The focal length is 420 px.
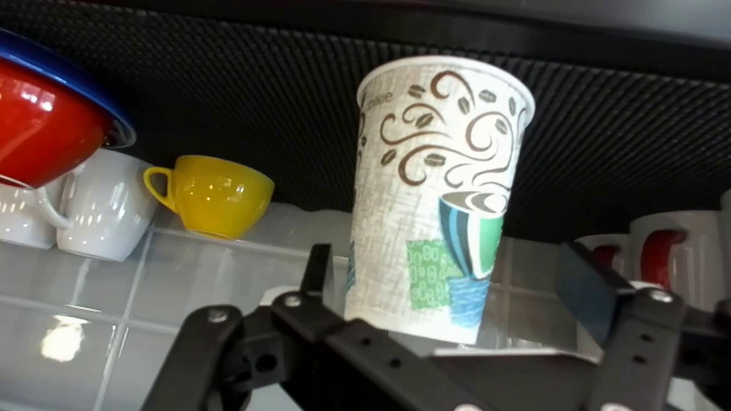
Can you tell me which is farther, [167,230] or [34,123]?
[167,230]

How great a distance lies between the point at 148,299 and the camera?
0.476 m

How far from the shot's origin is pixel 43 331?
0.473 meters

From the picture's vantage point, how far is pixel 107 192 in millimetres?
414

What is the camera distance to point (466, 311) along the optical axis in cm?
16.7

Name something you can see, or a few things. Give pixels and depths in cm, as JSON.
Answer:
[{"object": "yellow cup", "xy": [223, 197], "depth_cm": 38.3}, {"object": "red bowl", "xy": [45, 131], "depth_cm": 23.7}]

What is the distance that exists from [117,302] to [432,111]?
459mm

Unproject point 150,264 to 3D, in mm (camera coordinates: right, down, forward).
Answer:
(-251, 65, 484)

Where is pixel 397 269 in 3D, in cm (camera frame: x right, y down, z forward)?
(1.2, 2.4, 16.6)

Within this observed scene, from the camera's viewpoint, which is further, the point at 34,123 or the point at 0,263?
the point at 0,263

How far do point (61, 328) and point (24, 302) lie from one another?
56 mm

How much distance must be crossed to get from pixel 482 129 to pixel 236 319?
12.0cm

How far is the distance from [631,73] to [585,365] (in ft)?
0.410

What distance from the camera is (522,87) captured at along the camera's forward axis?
0.180 meters

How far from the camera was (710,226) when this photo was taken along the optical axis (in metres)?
0.271

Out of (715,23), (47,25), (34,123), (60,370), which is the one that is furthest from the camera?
(60,370)

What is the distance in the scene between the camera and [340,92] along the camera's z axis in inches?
8.63

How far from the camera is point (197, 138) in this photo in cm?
32.4
